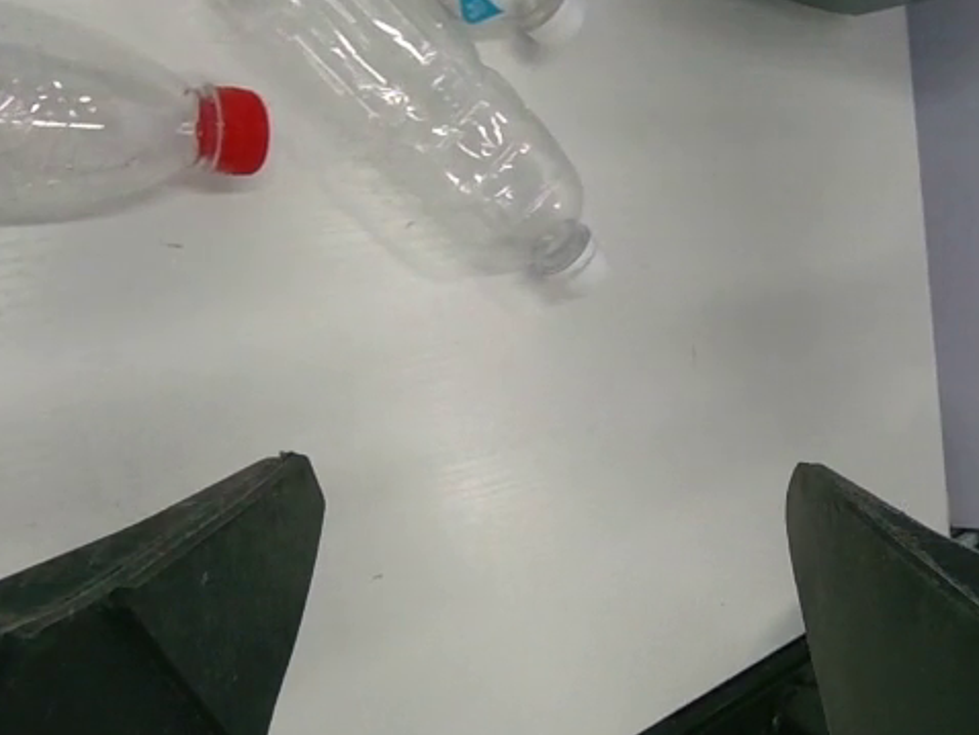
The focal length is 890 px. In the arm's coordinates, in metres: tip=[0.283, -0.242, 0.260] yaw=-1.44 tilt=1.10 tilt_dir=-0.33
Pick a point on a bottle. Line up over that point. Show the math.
Bottle: pixel (363, 50)
Where the gripper would land: (140, 436)
Error right in the picture ~ 0.071 m
Error up in the picture ~ 0.157 m
Picture right, in the arm's axes = (cos(yaw), sin(yaw)) = (cos(-1.44), sin(-1.44)) = (0.130, -0.991)
Picture up, in the arm's axes = (-sin(yaw), cos(yaw)) = (0.991, 0.130)
Move = error right * picture right + error up * picture up = 0.071 * (0.130, -0.991) + 0.157 * (0.991, 0.130) = (0.165, -0.050) m
Goal = tip + move = (0.283, -0.242) + (0.165, -0.050) = (0.448, -0.292) m
Length of the move = sqrt(0.165**2 + (-0.050)**2) = 0.172 m
Lined up before the move (within 0.02 m)? 0.172 >= 0.02, so no
